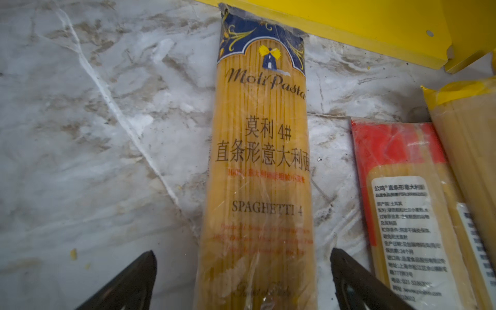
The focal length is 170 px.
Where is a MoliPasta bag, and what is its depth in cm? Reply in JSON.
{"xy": [257, 260], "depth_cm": 9.9}
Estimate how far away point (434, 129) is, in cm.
14.5
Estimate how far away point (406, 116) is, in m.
0.185
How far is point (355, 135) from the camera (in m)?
0.159
